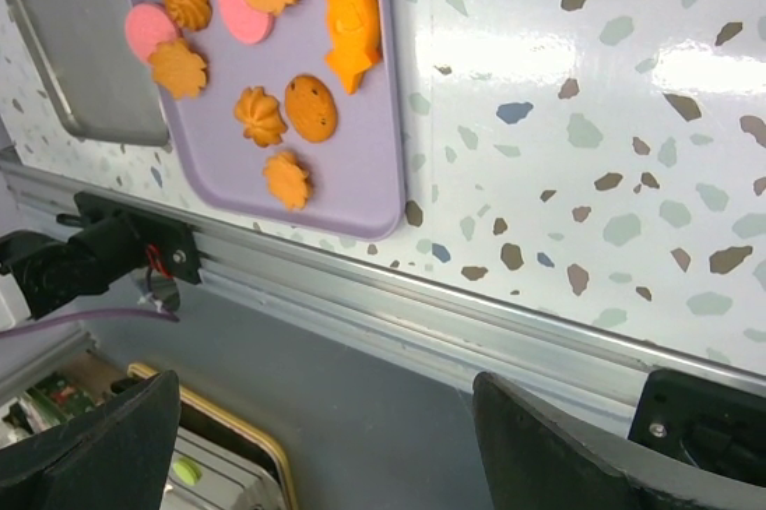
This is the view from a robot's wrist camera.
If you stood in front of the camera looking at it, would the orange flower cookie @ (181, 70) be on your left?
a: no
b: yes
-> a
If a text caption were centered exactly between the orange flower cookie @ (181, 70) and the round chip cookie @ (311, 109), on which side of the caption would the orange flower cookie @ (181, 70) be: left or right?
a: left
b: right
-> a
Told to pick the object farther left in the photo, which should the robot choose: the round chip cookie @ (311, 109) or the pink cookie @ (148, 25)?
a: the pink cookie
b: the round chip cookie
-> a
